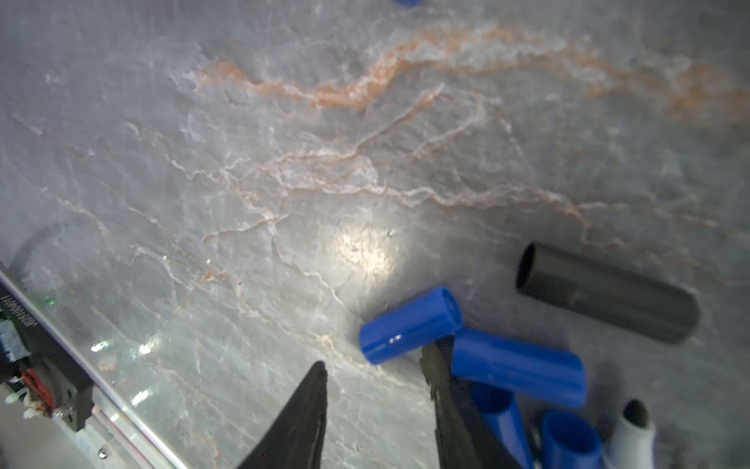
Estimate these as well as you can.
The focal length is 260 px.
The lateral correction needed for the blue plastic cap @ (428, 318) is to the right.
